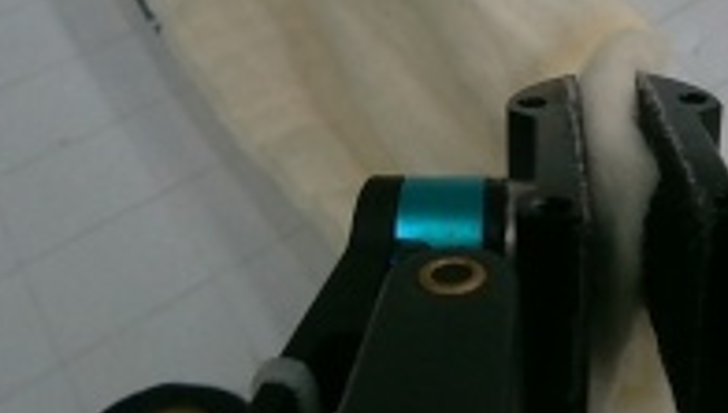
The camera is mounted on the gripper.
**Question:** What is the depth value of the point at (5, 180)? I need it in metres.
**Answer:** 0.152 metres

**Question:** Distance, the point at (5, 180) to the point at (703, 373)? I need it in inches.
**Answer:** 4.8 inches

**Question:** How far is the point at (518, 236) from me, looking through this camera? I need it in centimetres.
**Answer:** 7.5 centimetres

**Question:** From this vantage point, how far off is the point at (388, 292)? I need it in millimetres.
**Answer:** 69 millimetres

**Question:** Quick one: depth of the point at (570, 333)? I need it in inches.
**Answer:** 3.0 inches

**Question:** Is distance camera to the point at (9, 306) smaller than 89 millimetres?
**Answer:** No

